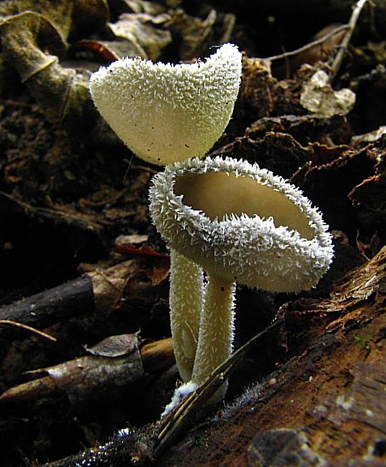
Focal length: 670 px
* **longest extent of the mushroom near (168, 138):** 4.2 cm.
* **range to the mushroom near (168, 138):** 9.2 cm.
